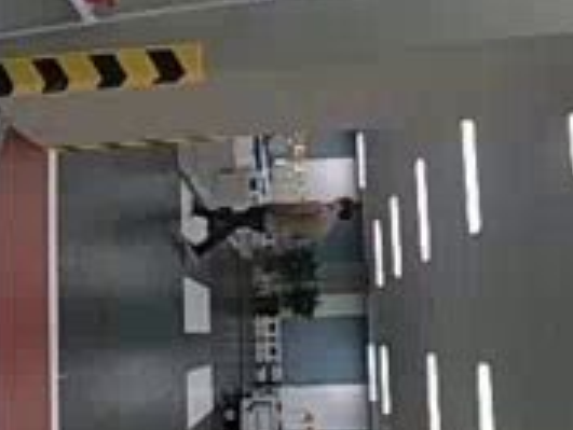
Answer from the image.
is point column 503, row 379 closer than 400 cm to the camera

no

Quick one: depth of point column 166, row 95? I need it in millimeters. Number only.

2425

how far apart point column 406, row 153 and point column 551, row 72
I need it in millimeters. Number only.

6536

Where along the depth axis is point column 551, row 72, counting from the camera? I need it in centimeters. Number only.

249.2

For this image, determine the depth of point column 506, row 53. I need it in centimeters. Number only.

232.0

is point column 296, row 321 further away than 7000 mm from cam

yes

